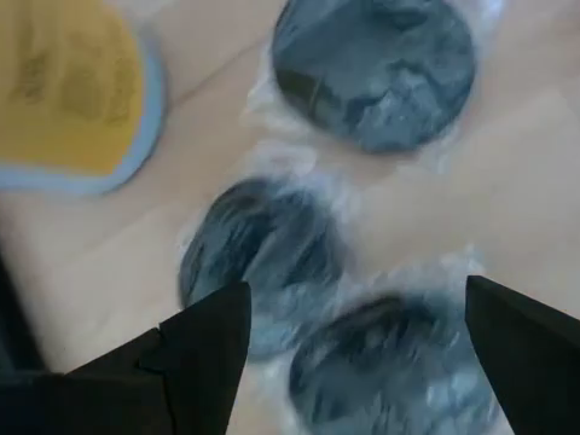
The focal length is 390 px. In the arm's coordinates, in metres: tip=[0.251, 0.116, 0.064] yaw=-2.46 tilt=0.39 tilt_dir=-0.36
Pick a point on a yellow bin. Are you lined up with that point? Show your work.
Yellow bin: at (47, 88)
Spot straight below the gripper: (374, 260)
Gap right in the picture ≈ -0.117 m
Gap up in the picture ≈ 0.069 m
Picture right, in the arm's axes = (cos(yaw), sin(yaw)) = (cos(-2.46), sin(-2.46)) = (-0.777, -0.630)
Picture up, in the arm's axes = (-sin(yaw), cos(yaw)) = (0.630, -0.777)
Move = gap right * picture right + gap up * picture up = -0.117 * (-0.777, -0.630) + 0.069 * (0.630, -0.777) = (0.134, 0.020) m
Target = tip + move = (0.251, 0.116) + (0.134, 0.020) = (0.385, 0.136) m
Distance to move = sqrt(0.134^2 + 0.020^2) = 0.135 m
Lined up (within 0.02 m)? 0.135 >= 0.02, so no
